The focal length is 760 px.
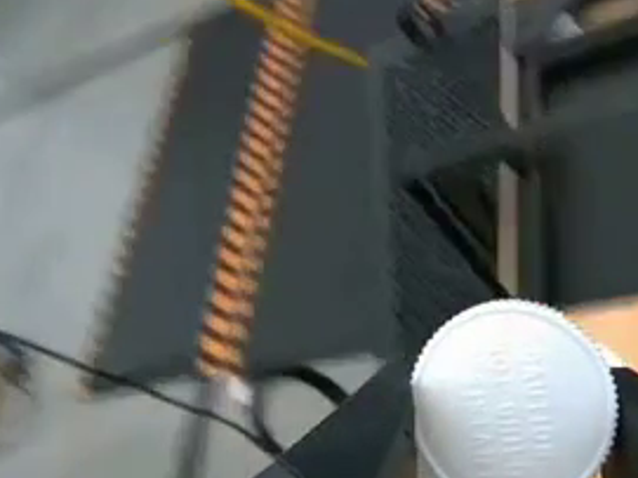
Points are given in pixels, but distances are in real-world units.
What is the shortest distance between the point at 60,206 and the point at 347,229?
4.300 feet

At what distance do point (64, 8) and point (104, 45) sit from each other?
63.9 cm

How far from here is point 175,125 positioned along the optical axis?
253.8 centimetres

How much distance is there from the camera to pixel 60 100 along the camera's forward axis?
3.22 metres

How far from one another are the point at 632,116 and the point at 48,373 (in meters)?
2.07

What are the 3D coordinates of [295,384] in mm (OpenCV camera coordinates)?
(-45, 311, 1632)

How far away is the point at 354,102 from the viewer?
207.7 cm

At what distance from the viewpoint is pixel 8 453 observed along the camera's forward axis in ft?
7.05

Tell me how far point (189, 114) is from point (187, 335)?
853mm

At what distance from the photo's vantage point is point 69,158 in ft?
9.46

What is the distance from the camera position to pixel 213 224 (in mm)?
2144

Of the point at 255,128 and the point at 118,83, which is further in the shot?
the point at 118,83

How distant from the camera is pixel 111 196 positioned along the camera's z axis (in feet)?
8.43

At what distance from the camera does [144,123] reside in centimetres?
270.8

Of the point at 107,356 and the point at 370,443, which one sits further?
the point at 107,356

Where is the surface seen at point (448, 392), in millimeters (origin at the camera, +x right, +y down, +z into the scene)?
(16, 19, 93)

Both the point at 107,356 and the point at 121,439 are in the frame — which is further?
the point at 107,356

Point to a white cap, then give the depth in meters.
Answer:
(509,403), 0.091 meters
